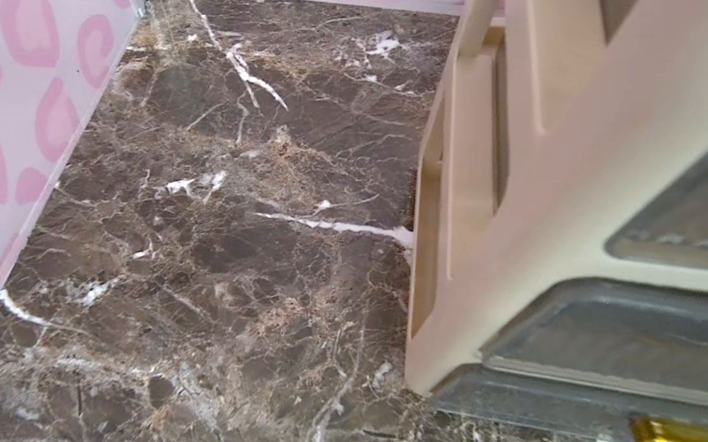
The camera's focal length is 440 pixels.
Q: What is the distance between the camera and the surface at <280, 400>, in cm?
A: 23.5
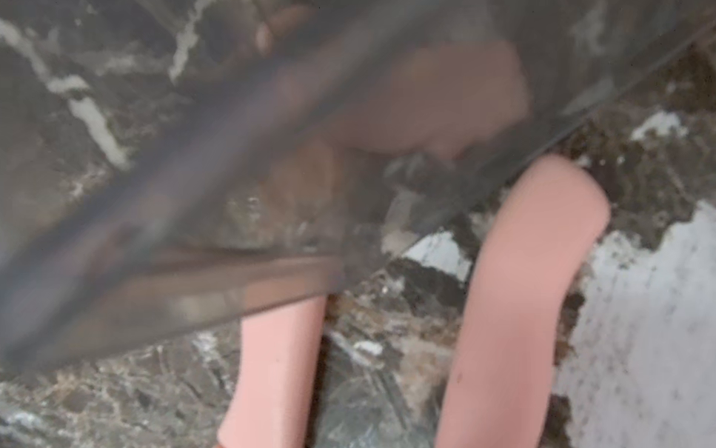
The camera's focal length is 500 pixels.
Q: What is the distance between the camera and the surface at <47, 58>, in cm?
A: 14.1
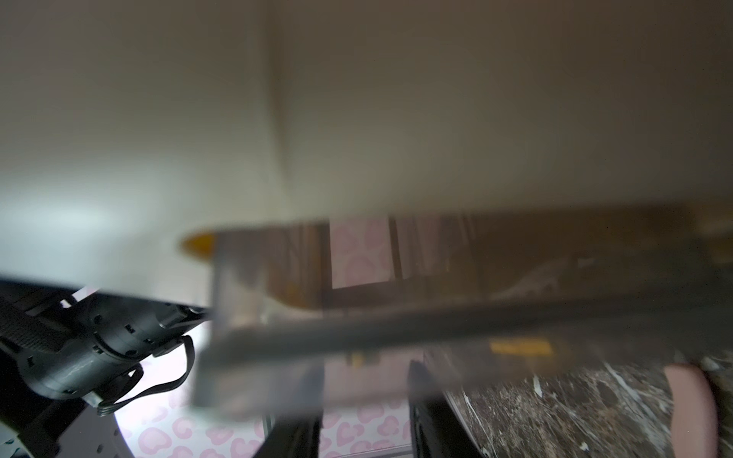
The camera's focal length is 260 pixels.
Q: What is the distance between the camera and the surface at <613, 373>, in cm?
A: 20.3
